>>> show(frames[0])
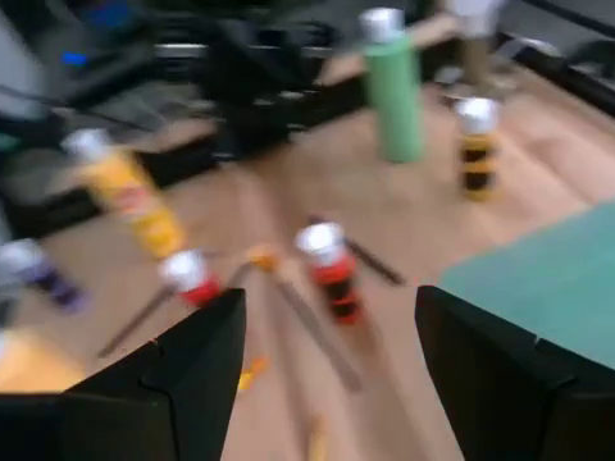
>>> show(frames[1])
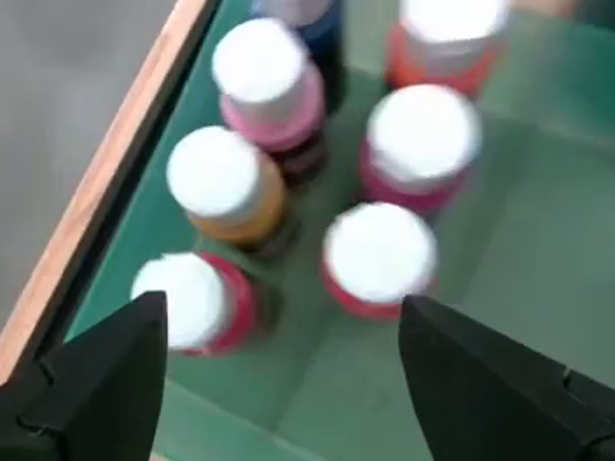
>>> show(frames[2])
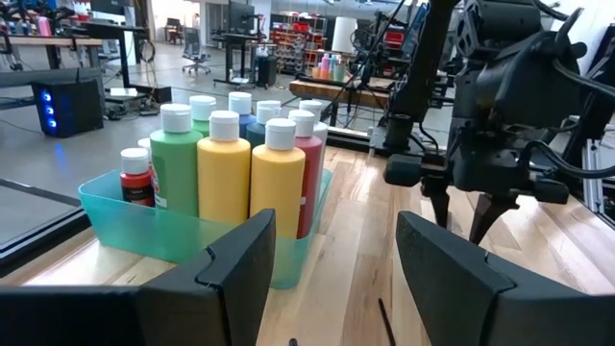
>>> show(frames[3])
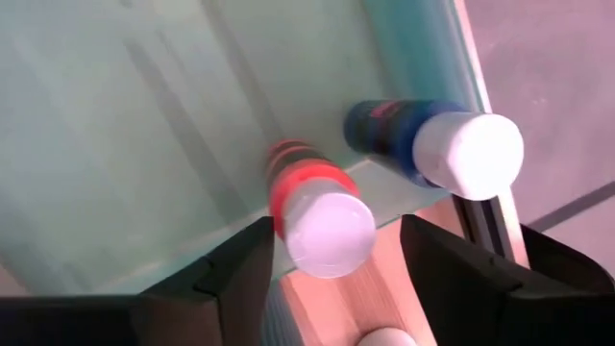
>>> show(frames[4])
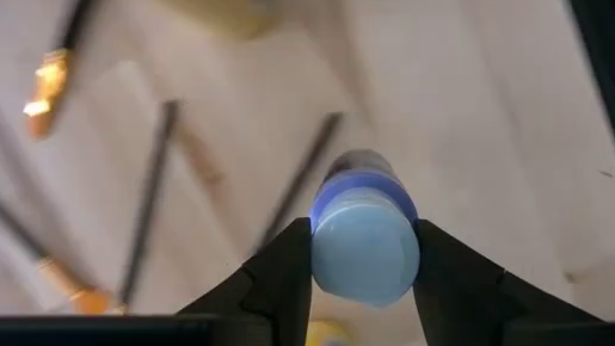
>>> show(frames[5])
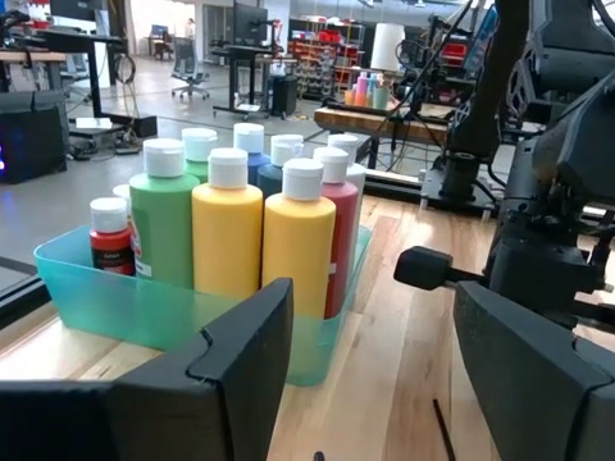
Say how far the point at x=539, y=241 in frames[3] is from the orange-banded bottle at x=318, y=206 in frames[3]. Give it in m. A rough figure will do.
0.25
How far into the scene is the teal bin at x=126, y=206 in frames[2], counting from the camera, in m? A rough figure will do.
0.32
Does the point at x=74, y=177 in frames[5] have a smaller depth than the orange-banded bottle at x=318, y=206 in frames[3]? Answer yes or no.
no
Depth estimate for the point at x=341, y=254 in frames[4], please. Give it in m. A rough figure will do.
0.09
